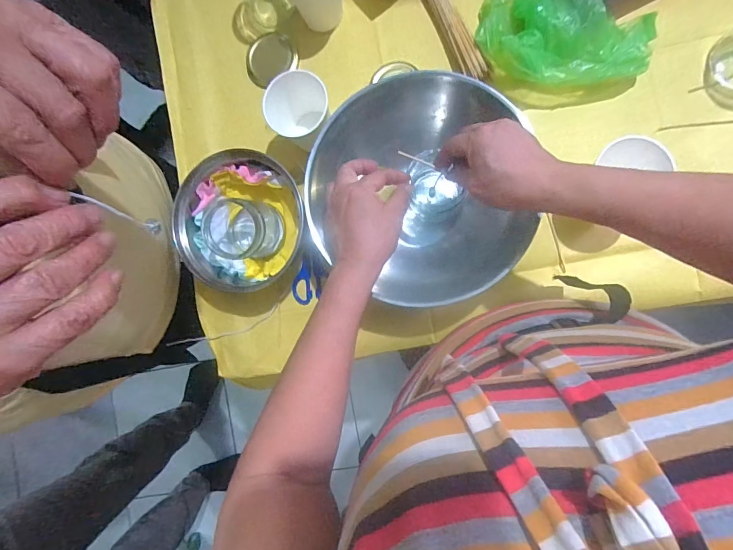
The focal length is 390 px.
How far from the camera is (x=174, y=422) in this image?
1088mm

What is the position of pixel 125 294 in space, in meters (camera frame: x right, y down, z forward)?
(-0.254, 0.020, 0.410)

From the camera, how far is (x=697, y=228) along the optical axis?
239mm

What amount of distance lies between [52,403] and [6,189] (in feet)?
0.994

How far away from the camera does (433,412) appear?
206 millimetres

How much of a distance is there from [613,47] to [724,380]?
1.443 ft

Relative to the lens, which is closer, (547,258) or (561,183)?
(561,183)

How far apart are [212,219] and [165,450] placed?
0.854 meters

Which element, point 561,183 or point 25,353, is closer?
point 25,353

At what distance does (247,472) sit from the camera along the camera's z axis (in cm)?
28.4

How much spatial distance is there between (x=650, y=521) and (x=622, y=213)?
204 mm

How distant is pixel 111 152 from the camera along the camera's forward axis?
1.448ft

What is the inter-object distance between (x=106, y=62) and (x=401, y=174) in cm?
25.5

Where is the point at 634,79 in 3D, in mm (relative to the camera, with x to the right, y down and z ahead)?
(320, -233, 464)

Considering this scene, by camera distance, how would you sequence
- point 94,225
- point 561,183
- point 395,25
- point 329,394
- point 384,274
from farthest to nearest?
point 395,25, point 384,274, point 329,394, point 561,183, point 94,225

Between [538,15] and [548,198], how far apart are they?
10.95 inches

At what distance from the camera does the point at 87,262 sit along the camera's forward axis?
8.63 inches

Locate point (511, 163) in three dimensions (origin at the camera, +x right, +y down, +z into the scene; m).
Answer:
(0.114, -0.088, 0.307)

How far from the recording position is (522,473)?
16.1 cm

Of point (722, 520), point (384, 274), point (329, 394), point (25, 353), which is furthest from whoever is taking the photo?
point (384, 274)

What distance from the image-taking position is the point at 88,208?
22.9 cm

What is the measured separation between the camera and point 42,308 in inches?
7.76

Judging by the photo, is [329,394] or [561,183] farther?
[329,394]
